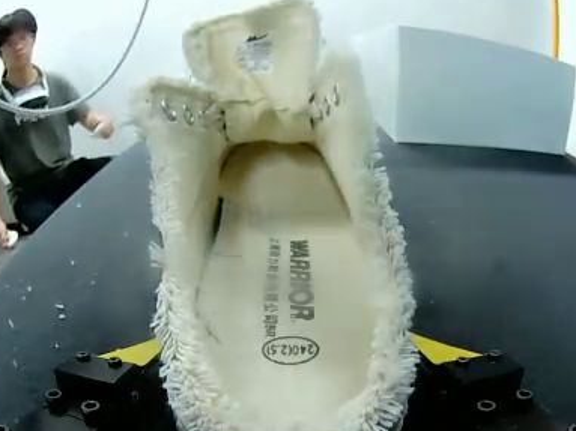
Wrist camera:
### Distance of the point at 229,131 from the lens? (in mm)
180 mm.

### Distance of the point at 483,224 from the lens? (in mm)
189 mm.

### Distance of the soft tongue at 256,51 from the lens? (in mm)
160 mm.

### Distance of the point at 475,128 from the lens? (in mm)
338 mm.

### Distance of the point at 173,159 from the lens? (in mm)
106 mm.

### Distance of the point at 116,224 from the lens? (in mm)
217 mm.

